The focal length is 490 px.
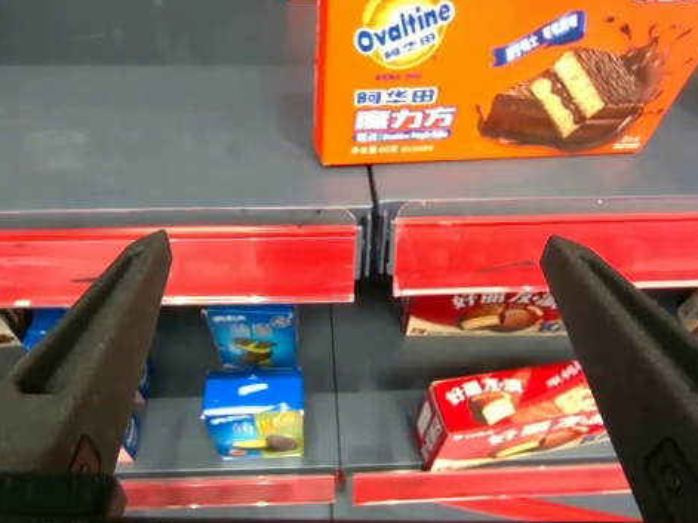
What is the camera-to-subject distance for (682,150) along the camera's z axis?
0.887ft

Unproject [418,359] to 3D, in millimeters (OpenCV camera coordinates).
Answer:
(88, 126, 627)

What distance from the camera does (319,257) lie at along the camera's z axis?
0.237m

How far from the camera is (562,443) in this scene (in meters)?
0.536

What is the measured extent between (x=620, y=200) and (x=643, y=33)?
0.245 feet

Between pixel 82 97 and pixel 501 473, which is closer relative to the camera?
pixel 82 97

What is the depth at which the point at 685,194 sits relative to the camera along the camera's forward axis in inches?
9.69

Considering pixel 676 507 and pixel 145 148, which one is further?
pixel 145 148

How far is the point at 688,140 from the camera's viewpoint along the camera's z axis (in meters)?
0.277

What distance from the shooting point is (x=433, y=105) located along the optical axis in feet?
0.751

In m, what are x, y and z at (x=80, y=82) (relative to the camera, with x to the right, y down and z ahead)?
(-0.168, -0.113, 0.294)

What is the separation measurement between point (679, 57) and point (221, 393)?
419 mm

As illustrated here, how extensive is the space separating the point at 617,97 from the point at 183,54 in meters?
0.261

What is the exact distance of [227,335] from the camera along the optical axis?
1.783 feet

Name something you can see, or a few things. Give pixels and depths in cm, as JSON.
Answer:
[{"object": "orange box", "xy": [520, 71], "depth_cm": 22.1}]

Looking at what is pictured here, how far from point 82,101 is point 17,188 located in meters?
0.077

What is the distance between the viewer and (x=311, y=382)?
1.977 feet
